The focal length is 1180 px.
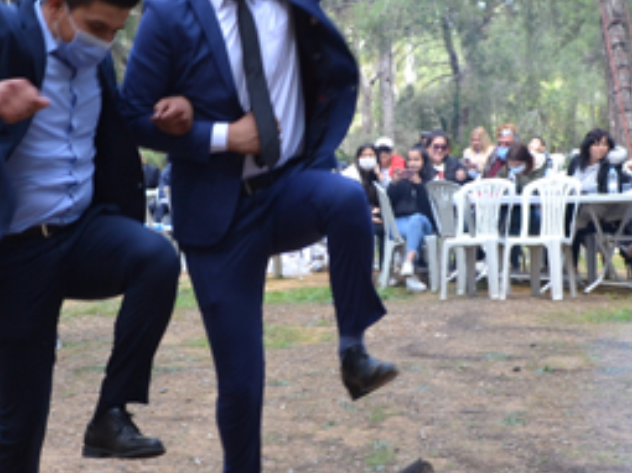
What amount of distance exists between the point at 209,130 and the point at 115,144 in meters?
0.30

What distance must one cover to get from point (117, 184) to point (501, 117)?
1380 inches

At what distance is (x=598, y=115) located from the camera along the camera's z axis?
4261 cm

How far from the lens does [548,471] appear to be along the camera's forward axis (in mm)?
5550

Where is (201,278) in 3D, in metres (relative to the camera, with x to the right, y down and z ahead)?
(-0.37, 0.14, 3.78)

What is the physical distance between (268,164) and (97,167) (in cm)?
53

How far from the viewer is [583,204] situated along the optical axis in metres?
12.6

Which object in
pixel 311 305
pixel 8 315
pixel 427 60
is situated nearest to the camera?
pixel 8 315

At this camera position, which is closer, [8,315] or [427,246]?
[8,315]

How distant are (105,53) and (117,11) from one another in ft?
0.59

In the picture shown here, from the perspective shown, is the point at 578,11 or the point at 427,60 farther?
the point at 427,60

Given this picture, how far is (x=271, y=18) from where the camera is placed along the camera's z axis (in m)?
3.76

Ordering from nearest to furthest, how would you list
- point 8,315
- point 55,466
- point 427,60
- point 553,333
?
point 8,315 → point 55,466 → point 553,333 → point 427,60

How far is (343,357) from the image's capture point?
3667mm

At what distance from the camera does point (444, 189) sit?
12.4m

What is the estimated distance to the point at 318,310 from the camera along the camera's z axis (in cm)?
1177

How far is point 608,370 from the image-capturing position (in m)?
8.04

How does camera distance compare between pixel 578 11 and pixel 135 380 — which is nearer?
pixel 135 380

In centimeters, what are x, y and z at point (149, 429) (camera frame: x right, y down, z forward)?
(-98, 113, 682)

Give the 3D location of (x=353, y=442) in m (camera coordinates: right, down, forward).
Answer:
(0.20, 1.10, 6.30)

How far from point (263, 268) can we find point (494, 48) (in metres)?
35.0

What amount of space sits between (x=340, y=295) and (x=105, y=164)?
840mm

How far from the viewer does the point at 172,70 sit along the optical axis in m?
3.70
